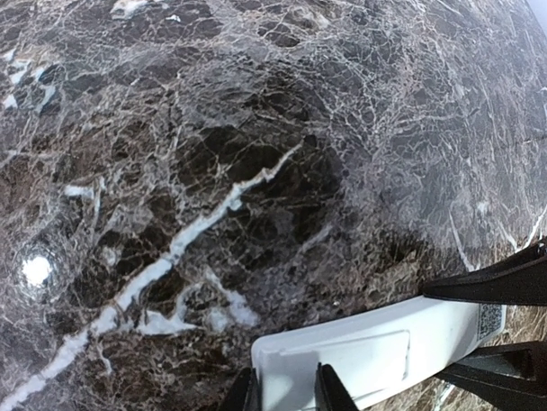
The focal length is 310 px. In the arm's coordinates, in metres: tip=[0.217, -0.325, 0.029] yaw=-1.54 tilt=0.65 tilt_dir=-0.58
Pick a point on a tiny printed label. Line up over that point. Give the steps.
Tiny printed label: at (490, 317)
Where the gripper would land: (287, 378)
Offset right in the picture ≈ 0.121 m
Offset up in the picture ≈ -0.001 m
Picture right, in the arm's axes = (cos(yaw), sin(yaw)) = (cos(-1.54), sin(-1.54)) = (0.031, -1.000)
Picture up, in the arm's axes = (-sin(yaw), cos(yaw)) = (1.000, 0.031)
Move = offset right × picture right + offset up × picture up = 0.121 × (0.031, -1.000) + (-0.001) × (1.000, 0.031) = (0.003, -0.121) m
Goal = tip + move = (0.217, -0.325) + (0.003, -0.121) = (0.220, -0.446) m
Length of the move = √(0.003² + (-0.121)²) = 0.121 m
Already lined up (within 0.02 m)? 0.121 ≥ 0.02, so no
